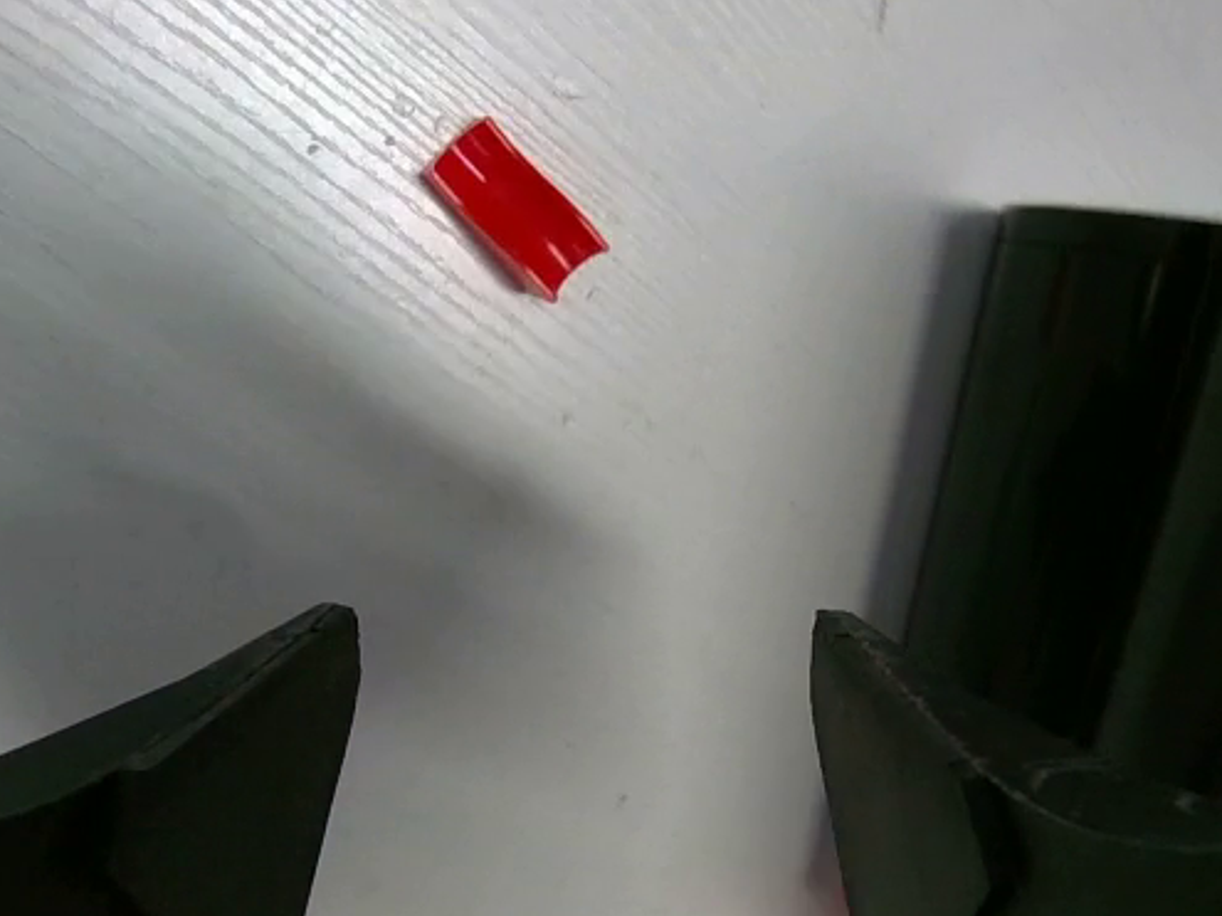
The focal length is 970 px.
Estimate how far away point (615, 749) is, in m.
0.25
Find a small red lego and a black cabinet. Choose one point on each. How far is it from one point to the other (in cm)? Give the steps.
Small red lego: pixel (514, 208), depth ≈ 18.9 cm
Black cabinet: pixel (1176, 514), depth ≈ 17.7 cm
Offset across the image ≈ 13.7 cm
Depth offset = 18.9 - 17.7 = 1.2 cm
Straight-line distance = √(offset across the image² + depth offset²) = √(13.7² + 1.2²) = 13.8 cm
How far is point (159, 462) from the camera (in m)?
0.19
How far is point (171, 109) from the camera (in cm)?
17.1
